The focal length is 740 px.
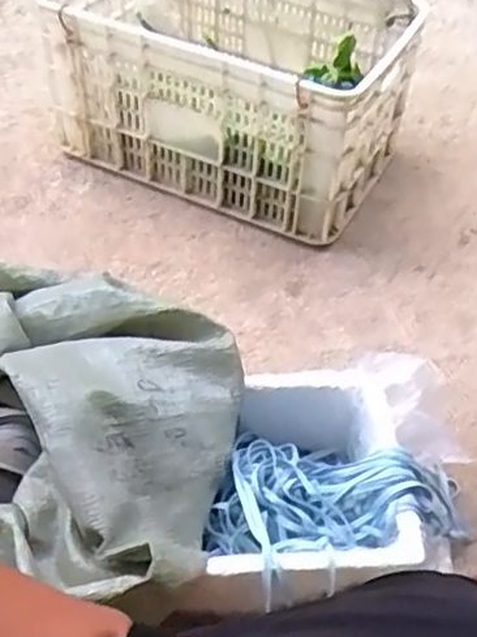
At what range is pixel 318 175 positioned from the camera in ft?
3.867

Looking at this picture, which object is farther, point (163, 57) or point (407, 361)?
point (163, 57)

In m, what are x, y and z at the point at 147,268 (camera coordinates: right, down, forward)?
(-0.152, -0.084, 1.250)

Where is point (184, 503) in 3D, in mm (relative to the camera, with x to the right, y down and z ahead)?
(-56, 193, 782)

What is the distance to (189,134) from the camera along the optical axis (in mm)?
1271

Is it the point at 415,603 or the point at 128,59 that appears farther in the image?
the point at 128,59

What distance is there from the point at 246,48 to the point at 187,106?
33.9 cm

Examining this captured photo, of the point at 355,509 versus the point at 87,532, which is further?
the point at 355,509

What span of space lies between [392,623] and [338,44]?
45.45 inches

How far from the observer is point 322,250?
4.188ft

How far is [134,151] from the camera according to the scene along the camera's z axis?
1.346 meters

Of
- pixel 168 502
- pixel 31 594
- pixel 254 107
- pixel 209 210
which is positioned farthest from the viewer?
pixel 209 210

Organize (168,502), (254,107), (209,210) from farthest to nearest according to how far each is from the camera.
1. (209,210)
2. (254,107)
3. (168,502)

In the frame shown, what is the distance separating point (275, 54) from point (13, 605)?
135.2cm

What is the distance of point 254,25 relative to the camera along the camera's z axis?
1.419 meters

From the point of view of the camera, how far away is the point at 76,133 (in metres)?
1.397

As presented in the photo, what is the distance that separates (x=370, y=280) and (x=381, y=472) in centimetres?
50.3

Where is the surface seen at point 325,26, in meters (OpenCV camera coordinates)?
(0.161, -0.542, 1.351)

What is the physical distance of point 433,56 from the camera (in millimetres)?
1715

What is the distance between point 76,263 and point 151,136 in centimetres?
26.5

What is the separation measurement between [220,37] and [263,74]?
44.5 centimetres

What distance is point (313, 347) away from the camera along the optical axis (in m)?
1.135

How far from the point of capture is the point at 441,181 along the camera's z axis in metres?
1.415
